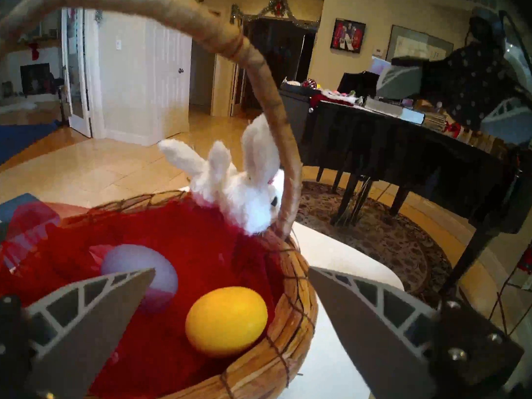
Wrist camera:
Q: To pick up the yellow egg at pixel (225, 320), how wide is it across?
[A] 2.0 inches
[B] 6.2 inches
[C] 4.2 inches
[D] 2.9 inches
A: A
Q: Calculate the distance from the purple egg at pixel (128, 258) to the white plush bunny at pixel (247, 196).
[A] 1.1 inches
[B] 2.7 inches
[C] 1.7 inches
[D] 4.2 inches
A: D
